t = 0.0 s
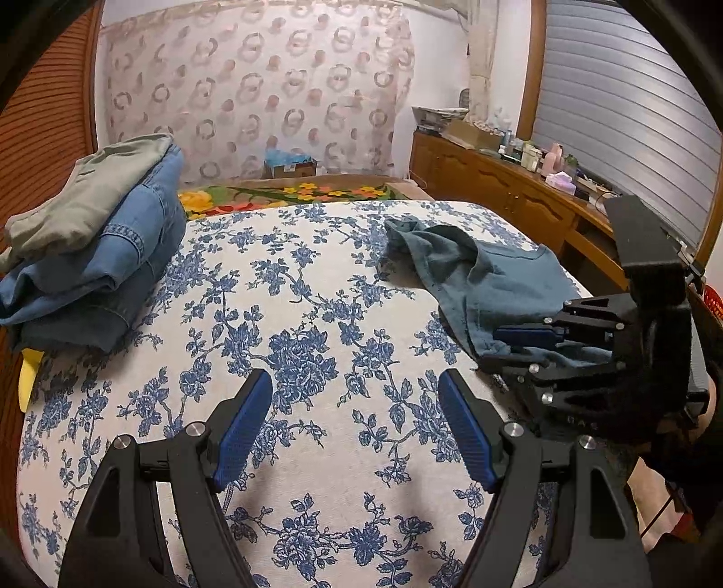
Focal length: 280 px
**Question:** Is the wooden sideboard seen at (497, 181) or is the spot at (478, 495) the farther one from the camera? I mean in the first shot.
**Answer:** The wooden sideboard seen at (497, 181).

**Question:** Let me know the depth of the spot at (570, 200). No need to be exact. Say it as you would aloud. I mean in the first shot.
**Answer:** One thousand sixty-five millimetres.

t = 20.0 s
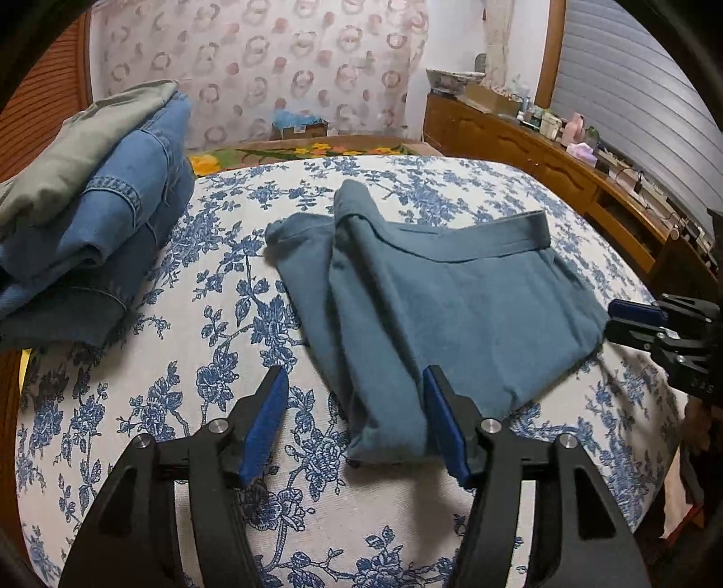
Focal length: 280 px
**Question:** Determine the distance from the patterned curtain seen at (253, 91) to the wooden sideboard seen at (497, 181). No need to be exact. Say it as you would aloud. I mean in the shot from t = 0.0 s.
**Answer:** One thousand eight hundred forty-two millimetres.

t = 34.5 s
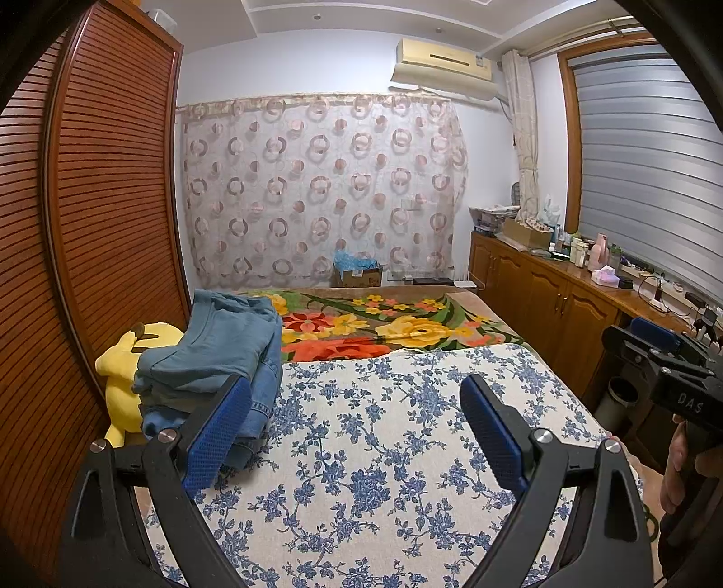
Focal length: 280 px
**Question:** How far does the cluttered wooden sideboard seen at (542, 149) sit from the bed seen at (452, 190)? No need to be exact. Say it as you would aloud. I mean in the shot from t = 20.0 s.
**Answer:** One thousand four hundred forty-one millimetres.

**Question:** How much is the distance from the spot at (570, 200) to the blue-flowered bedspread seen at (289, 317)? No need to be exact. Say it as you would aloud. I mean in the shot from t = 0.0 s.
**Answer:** One thousand five hundred forty-nine millimetres.

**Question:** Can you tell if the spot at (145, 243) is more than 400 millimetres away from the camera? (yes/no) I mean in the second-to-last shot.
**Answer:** No.

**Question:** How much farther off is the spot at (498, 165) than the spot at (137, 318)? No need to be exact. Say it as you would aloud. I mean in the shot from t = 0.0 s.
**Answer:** One thousand two hundred thirty-two millimetres.

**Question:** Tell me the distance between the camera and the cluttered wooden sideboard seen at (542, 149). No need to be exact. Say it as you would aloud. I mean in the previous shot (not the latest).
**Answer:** One thousand one hundred twenty-seven millimetres.

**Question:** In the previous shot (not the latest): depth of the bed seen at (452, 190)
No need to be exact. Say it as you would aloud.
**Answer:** Three hundred eleven millimetres.

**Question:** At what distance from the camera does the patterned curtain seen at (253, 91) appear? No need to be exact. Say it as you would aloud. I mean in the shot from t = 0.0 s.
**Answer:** One thousand five hundred twenty-five millimetres.

